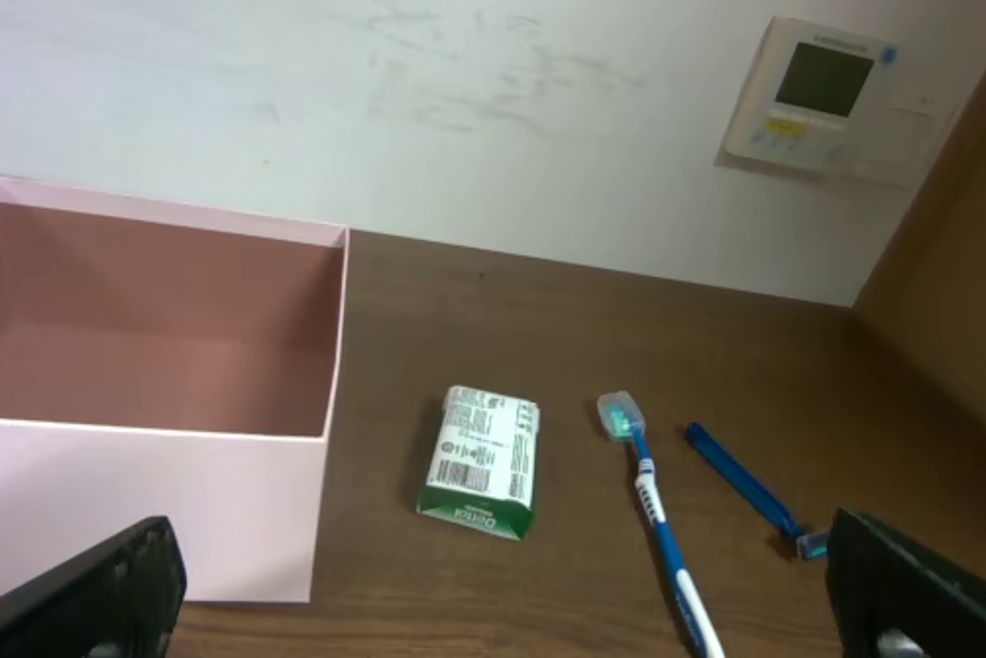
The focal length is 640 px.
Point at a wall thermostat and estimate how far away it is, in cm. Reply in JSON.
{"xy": [814, 97], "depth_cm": 58.9}
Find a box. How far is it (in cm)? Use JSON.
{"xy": [103, 329], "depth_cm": 39.5}
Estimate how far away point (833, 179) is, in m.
0.640
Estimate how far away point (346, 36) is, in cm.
53.0
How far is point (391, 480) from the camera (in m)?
0.341
